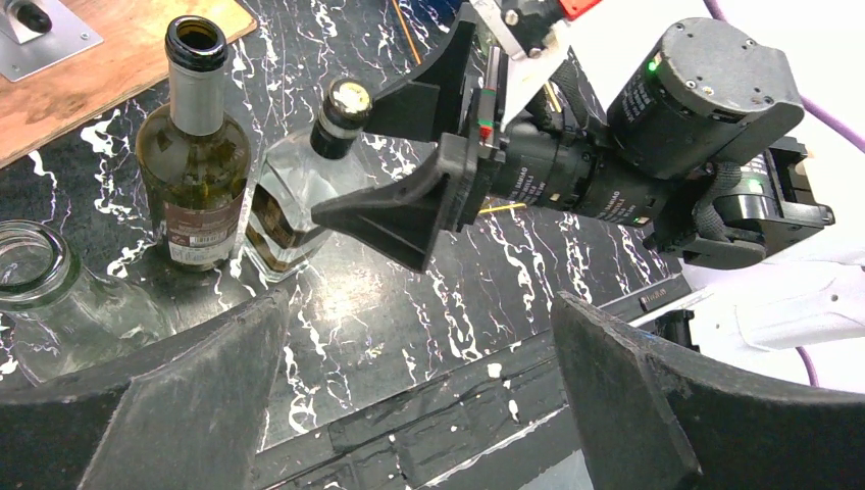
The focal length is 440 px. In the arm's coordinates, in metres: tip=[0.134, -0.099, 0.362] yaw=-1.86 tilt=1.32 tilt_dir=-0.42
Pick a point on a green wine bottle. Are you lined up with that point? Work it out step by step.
Green wine bottle: at (194, 174)
Spot straight below the gripper: (263, 394)
Offset right in the picture ≈ -0.089 m
Offset up in the picture ≈ 0.120 m
Picture right, in the arm's axes = (cos(yaw), sin(yaw)) = (cos(-1.86), sin(-1.86)) = (-0.285, -0.958)
Picture up, in the arm's axes = (-sin(yaw), cos(yaw)) = (0.958, -0.285)
Move = offset right × picture right + offset up × picture up = -0.089 × (-0.285, -0.958) + 0.120 × (0.958, -0.285) = (0.140, 0.051) m
Goal = tip + move = (0.134, -0.099) + (0.140, 0.051) = (0.274, -0.048) m
Length of the move = √(0.140² + 0.051²) = 0.149 m
Lined up (within 0.02 m)? 0.149 ≥ 0.02, so no
